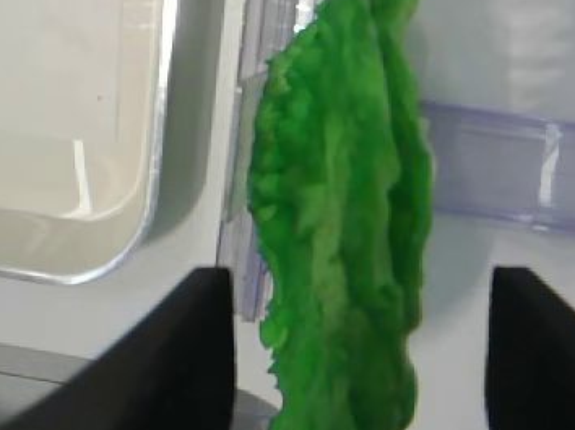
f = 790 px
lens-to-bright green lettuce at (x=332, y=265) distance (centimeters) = 16.3
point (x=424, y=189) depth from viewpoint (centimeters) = 17.2
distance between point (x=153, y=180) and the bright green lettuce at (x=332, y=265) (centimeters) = 7.9
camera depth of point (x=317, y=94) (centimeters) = 17.5
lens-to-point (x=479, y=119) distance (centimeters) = 23.0
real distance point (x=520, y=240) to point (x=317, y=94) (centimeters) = 9.8
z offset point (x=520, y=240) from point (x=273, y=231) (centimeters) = 4.7
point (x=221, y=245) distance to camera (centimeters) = 25.6
